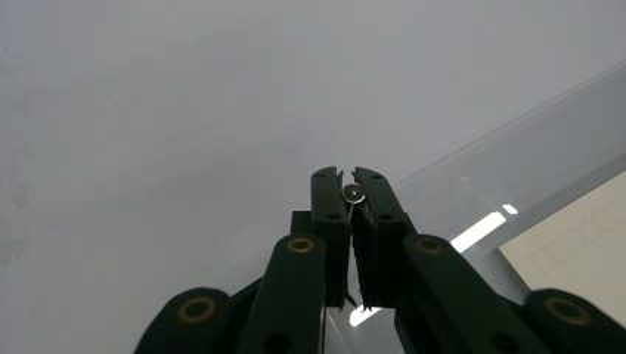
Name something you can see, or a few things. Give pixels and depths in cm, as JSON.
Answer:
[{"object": "thin metal pin", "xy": [355, 193], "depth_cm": 9.5}]

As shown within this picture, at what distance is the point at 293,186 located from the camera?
0.154 meters

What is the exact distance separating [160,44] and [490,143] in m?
0.188

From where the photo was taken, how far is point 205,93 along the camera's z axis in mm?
165

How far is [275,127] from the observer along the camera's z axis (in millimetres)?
164

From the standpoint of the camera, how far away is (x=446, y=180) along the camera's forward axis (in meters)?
0.165

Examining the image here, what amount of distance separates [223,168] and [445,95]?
0.130m

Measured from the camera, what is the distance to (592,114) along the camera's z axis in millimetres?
193

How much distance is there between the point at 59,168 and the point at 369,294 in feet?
0.481

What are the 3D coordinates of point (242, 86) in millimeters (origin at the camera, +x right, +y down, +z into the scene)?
(-37, -48, 170)

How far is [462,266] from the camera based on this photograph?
0.214 feet

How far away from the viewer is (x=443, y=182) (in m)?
0.165

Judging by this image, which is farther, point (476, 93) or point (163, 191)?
point (476, 93)

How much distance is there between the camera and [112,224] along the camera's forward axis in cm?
13.8

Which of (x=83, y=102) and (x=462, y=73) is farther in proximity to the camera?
(x=462, y=73)

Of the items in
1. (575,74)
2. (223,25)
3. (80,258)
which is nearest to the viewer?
(80,258)

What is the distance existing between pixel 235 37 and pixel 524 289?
197 mm

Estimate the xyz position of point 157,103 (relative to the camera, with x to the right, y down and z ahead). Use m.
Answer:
(-0.078, -0.037, 0.160)
